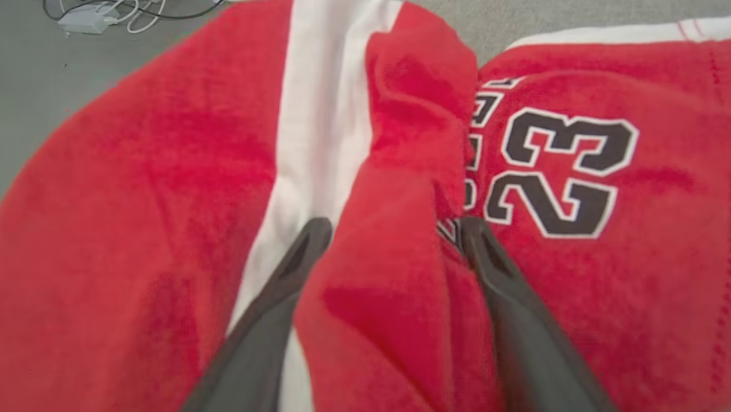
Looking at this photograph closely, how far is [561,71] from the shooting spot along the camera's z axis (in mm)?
107

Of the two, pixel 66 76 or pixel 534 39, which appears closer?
pixel 534 39

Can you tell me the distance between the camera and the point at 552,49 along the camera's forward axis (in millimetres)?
114

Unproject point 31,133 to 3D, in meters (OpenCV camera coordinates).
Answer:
(-0.803, -0.174, 0.938)

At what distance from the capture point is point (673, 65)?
9.9 centimetres

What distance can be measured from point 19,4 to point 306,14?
189.2 centimetres

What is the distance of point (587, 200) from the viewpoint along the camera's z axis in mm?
87

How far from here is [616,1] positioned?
0.135 metres

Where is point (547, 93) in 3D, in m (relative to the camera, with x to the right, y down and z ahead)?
(0.054, -0.034, 0.105)

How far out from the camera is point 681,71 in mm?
97

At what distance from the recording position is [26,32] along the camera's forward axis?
4.105 ft

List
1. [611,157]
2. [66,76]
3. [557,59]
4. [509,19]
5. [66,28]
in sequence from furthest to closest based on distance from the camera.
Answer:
[66,28], [66,76], [509,19], [557,59], [611,157]

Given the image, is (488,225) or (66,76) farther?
(66,76)

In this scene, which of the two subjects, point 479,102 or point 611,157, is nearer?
point 611,157

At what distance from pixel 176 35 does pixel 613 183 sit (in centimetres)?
114.4

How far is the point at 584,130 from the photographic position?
0.094 m

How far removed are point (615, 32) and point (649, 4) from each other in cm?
3.7

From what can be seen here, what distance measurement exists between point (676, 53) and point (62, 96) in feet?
4.117

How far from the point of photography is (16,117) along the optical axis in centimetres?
99.5

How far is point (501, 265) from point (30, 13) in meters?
1.836

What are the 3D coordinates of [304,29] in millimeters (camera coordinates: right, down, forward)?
(-19, -57, 121)

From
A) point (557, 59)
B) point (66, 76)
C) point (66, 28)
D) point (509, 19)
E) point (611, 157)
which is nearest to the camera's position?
point (611, 157)

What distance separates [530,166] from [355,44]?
0.069m
